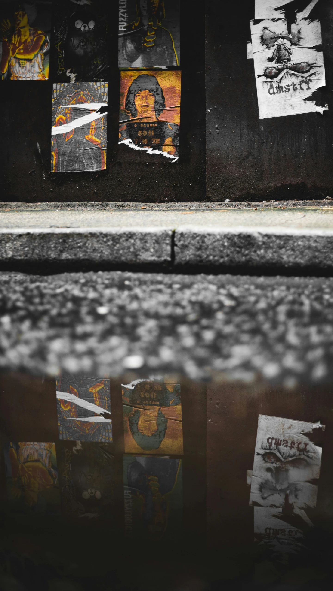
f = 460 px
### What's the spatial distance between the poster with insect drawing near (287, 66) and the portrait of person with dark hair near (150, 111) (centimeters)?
Straight line: 66.3 cm.

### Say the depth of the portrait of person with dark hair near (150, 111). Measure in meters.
Around 2.244 m.

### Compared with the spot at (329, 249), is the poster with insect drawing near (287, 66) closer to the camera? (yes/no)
No

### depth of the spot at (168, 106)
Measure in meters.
Its depth is about 2.227 m.

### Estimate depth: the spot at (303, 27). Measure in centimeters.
Estimated at 205.5 cm.

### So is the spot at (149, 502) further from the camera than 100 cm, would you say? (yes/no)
No

